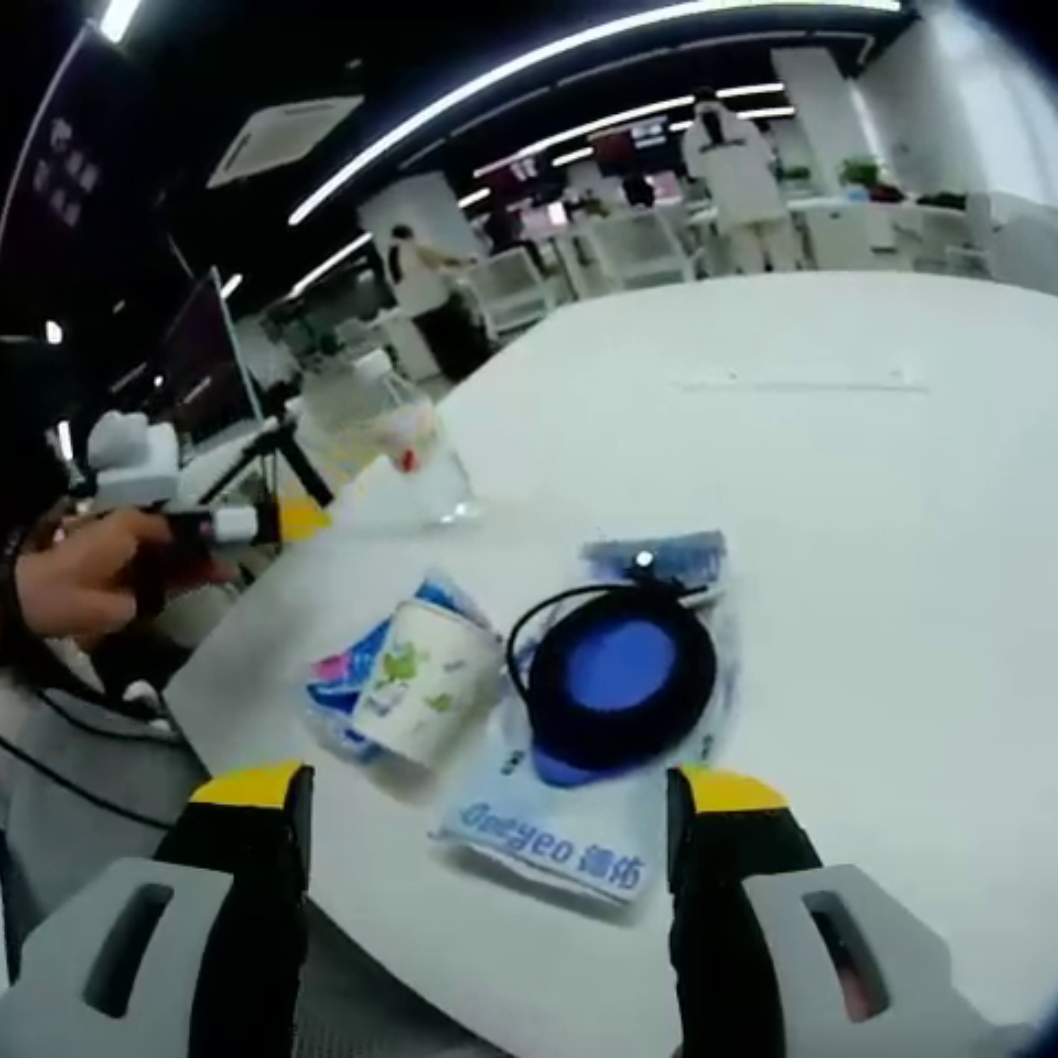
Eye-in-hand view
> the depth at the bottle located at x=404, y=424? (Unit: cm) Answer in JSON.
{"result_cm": 39.9}
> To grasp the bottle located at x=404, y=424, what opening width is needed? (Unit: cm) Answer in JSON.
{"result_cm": 5.8}
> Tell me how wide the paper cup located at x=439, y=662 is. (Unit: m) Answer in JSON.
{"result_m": 0.062}
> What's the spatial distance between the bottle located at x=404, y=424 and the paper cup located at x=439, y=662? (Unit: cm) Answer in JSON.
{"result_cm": 23.4}
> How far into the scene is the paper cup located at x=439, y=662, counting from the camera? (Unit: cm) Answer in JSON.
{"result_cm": 24.6}
